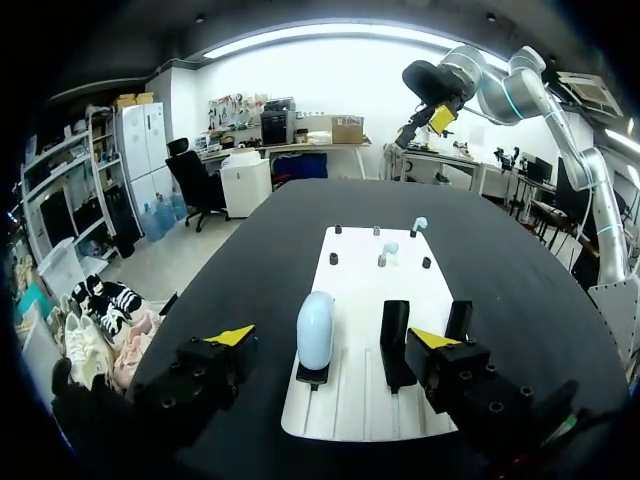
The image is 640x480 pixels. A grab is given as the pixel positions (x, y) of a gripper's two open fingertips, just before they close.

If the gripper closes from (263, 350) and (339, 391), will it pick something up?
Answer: No

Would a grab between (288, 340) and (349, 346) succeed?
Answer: Yes

